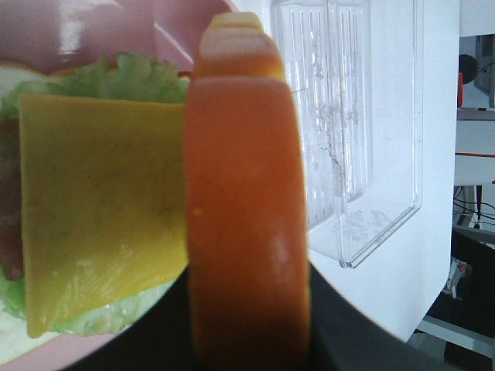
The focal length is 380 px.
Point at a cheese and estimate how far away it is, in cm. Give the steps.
Position in the image: (104, 224)
Edge pixels: (101, 100), (105, 303)
Apparent size = sqrt((105 - 101)^2 + (303 - 100)^2) = 203 px
True size: about 7.8 cm
Distance = focal length * true size / apparent size = 380 * 7.8 / 203 = 14.6 cm
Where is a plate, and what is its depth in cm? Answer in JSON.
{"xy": [49, 35], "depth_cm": 15.1}
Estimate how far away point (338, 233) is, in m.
0.255
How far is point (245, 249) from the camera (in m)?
0.060
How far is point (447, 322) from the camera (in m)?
1.748
